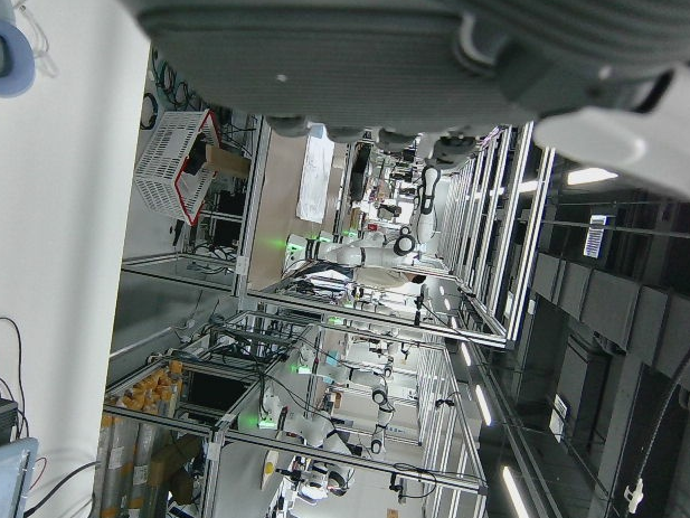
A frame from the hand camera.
Please report the distance between the lens and the surface at (x=37, y=312). A rough figure will do. Answer: around 934 millimeters
Please report the distance between the lens and the surface at (x=50, y=143). A rough figure will do. Answer: around 900 millimeters
Please report the distance between the lens and the surface at (x=686, y=9). A rough figure will do. Answer: around 69 millimeters
Please report the distance between the lens and the surface at (x=565, y=111). A rough figure will do. Answer: around 93 millimeters
